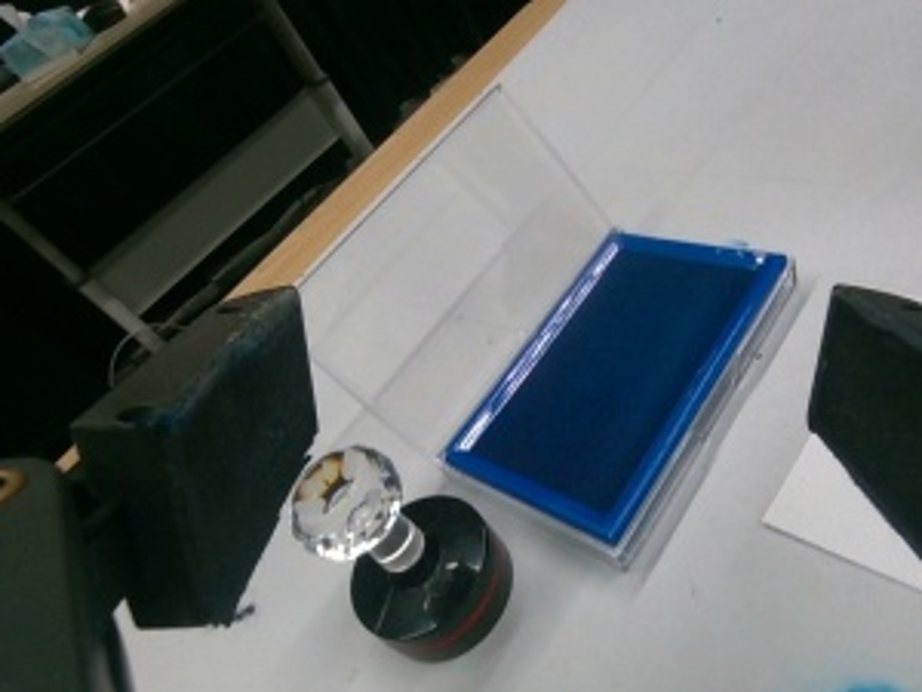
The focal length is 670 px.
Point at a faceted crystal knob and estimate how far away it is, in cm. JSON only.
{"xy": [348, 521], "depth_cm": 19.0}
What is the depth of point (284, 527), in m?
0.294
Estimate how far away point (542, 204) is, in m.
0.295
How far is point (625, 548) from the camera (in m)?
0.212
